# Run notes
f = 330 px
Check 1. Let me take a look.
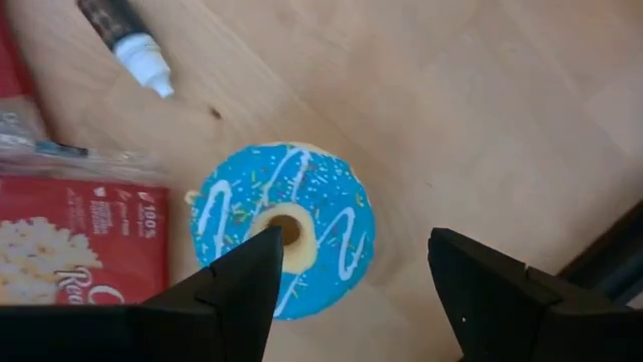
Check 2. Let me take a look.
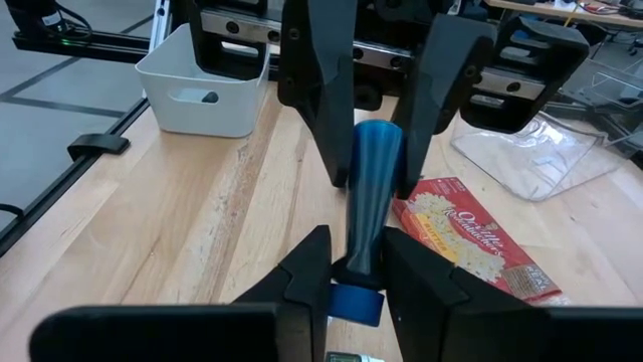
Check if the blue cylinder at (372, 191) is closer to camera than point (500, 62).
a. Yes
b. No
a
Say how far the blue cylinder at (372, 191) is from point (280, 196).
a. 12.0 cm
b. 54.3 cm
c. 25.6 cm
c
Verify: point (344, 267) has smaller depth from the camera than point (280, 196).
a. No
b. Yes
b
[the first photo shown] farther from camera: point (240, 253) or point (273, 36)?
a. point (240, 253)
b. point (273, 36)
b
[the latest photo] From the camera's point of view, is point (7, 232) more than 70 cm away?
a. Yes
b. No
b
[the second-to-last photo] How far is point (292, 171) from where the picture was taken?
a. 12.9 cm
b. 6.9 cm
a
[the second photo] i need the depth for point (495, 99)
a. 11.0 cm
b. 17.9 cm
b
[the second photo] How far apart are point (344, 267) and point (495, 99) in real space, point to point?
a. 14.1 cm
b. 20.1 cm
a
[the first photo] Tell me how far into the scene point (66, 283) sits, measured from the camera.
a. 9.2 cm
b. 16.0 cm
b
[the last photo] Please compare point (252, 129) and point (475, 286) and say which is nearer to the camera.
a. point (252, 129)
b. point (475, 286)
b
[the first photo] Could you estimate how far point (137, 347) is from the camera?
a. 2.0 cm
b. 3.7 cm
b
